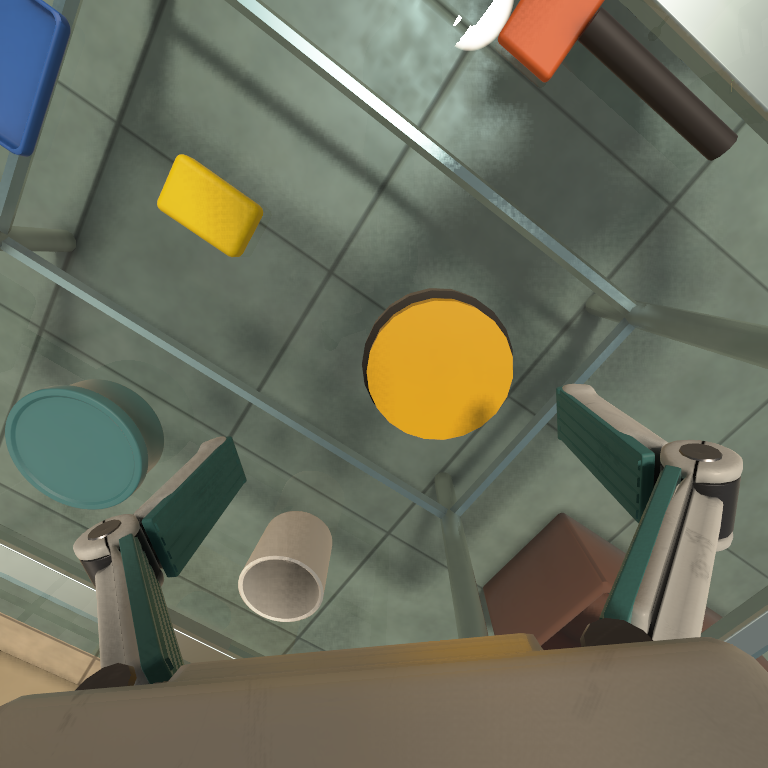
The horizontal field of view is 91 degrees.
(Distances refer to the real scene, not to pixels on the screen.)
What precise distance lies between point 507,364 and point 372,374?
9.2cm

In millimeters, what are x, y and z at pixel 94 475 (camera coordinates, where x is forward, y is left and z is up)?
(296, 227, -72)

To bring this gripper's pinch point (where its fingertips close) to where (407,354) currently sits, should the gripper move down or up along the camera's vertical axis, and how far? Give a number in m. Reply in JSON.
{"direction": "up", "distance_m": 0.043}

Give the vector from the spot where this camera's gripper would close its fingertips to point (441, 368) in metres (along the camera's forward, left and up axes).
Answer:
(0.086, -0.036, 0.034)

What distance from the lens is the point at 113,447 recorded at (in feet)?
0.94

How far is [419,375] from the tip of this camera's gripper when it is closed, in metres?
0.10

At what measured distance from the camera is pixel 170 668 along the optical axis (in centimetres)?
7.5

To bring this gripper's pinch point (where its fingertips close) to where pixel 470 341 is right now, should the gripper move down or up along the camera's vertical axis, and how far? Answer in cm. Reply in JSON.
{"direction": "up", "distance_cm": 5.2}

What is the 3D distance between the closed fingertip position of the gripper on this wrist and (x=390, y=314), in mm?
118

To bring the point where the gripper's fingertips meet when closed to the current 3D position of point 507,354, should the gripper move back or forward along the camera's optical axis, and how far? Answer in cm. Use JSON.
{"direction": "forward", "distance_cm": 8.1}

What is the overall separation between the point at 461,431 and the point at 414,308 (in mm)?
95

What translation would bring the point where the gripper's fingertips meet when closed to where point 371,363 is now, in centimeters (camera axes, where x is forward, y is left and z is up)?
(8.7, 1.2, 3.7)

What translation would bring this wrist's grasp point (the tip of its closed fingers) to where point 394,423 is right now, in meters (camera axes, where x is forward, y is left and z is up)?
(0.101, -0.004, -0.005)

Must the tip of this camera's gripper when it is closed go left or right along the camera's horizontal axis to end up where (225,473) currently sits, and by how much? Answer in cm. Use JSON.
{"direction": "left", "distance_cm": 7.2}

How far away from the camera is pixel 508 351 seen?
0.25 m

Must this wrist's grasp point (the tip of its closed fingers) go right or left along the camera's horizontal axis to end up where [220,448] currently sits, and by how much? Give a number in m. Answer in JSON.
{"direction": "left", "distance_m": 0.074}

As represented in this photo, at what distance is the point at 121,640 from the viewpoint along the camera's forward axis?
0.276 ft

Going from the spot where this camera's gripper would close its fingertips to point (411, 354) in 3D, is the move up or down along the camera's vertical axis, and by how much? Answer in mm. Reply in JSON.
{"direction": "up", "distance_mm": 43}

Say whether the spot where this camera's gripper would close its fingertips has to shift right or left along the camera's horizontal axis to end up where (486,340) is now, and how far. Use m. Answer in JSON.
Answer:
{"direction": "right", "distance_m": 0.064}

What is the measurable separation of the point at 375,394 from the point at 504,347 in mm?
93
